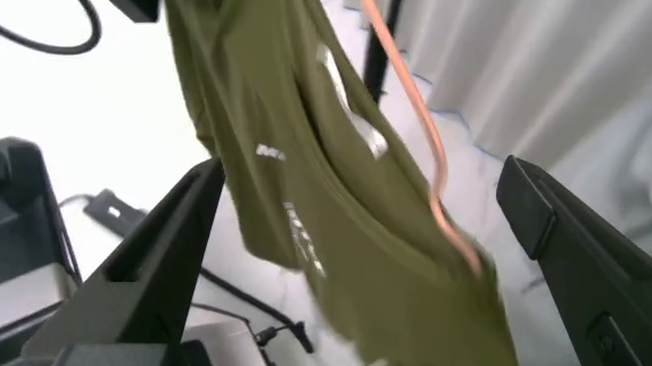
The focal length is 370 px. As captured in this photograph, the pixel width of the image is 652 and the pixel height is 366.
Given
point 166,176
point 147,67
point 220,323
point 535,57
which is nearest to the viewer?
point 220,323

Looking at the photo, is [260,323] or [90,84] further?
[90,84]

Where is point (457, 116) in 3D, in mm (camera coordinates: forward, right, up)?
(1523, 554, 279)

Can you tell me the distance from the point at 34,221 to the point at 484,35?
1281 mm

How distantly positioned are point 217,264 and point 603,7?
1254mm

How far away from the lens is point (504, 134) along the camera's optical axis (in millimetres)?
1314

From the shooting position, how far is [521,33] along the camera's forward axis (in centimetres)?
110.2

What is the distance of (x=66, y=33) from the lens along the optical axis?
1691 millimetres

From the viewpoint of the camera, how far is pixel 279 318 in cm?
109.6

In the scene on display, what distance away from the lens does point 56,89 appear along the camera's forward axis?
1.51m

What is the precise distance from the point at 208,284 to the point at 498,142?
44.36 inches

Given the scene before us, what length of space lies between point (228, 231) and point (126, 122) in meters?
0.64

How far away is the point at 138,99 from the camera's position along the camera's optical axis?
151.3 centimetres

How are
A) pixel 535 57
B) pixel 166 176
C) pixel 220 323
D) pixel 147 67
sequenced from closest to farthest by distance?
pixel 220 323, pixel 535 57, pixel 166 176, pixel 147 67

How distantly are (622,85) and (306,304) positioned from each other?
40.22 inches

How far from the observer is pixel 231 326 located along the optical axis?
2.789 feet

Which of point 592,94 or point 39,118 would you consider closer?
point 592,94

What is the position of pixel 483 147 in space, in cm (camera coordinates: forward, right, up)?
(141.7, 61.3, 14.0)

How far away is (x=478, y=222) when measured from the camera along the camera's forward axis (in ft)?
4.21

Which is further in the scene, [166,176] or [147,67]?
[147,67]

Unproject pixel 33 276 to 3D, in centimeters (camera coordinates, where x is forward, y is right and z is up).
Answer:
(43.2, -33.7, -10.8)

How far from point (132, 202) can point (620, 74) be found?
57.76 inches

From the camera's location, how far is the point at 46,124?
4.654 ft
